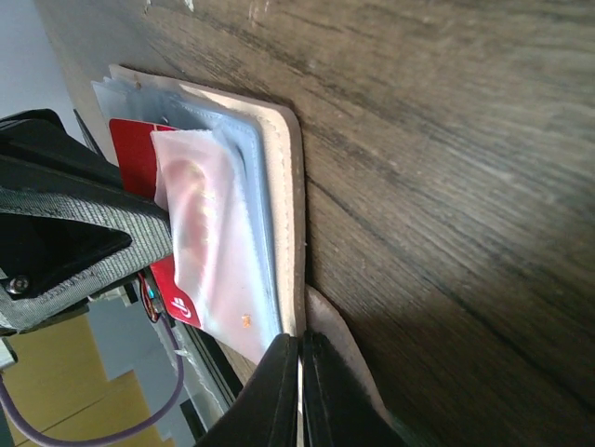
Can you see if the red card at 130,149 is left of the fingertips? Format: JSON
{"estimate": true}
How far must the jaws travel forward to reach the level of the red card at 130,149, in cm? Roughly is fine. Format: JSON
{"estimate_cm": 4}
